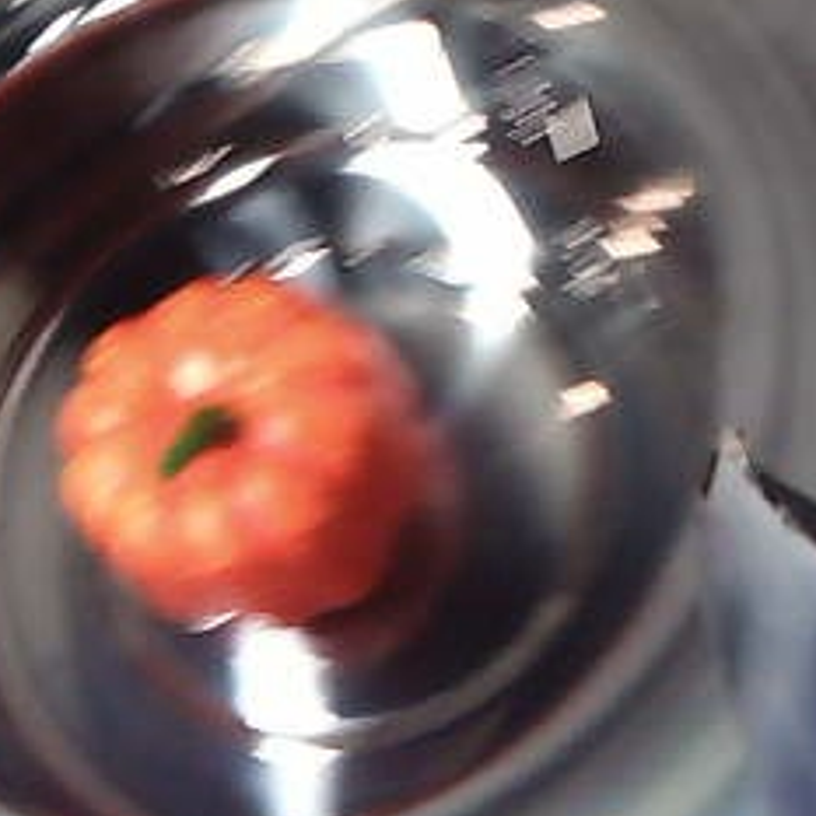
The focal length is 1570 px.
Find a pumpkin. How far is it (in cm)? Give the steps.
Position in the image: (239, 443)
Endpoints: (92, 547), (403, 372)
Size in pixels = √((403 − 92)² + (547 − 372)²) = 357 px
Real size ≈ 7.8 cm
Depth = focal length × real size / size in pixels = 1570 × 7.8 / 357 = 34.3 cm
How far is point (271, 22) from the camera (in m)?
0.38
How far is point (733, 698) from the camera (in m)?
0.12
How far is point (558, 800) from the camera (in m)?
0.25
